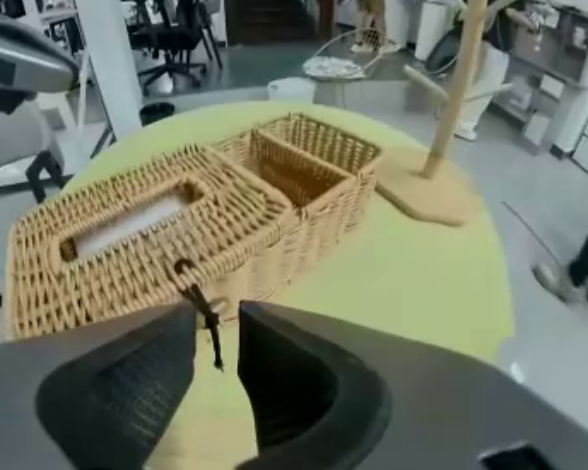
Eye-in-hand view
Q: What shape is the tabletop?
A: Round
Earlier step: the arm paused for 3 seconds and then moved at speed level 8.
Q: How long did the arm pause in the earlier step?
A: 3 seconds
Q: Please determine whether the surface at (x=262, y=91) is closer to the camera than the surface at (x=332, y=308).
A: no
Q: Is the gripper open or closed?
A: The gripper is open, with a gap between its fingers.
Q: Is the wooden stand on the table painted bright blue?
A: No, the wooden stand is a light tan wood colour.
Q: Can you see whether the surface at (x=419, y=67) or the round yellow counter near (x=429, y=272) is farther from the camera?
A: the surface at (x=419, y=67)
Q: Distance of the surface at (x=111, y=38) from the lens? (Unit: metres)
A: roughly 0.96 m
